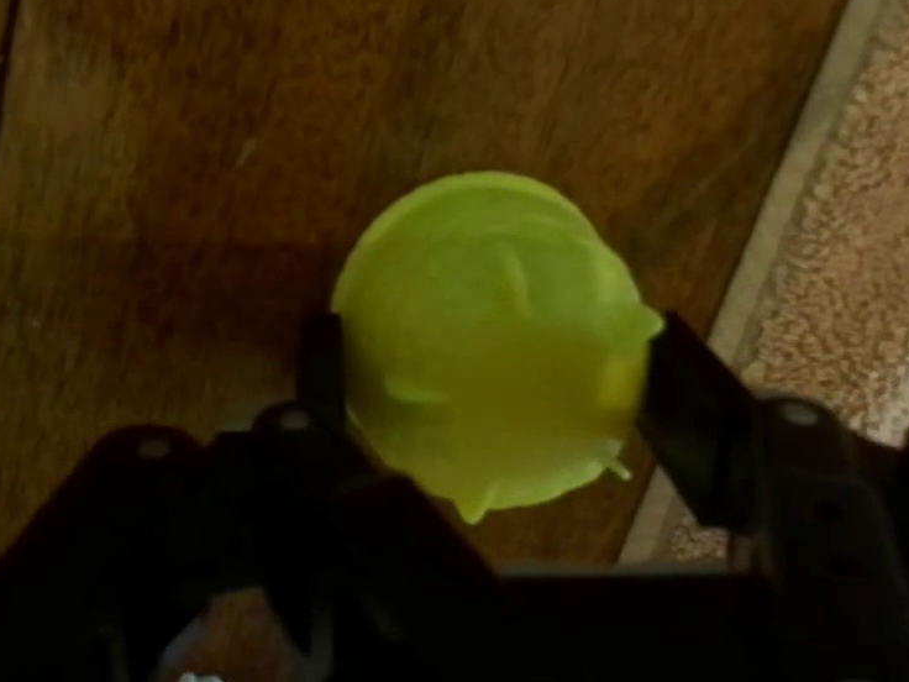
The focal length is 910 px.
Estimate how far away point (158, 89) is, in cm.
16.0
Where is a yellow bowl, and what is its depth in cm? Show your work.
Position in the image: (502, 324)
Edge pixels: (442, 180), (550, 499)
Span in pixels = sqrt((550 - 442)^2 + (499 - 180)^2) = 337 px
Physical span ≈ 5.7 cm
Distance = focal length * physical span / span in pixels = 910 * 5.7 / 337 = 15.4 cm
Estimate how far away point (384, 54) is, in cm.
16.2
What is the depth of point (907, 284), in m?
0.178
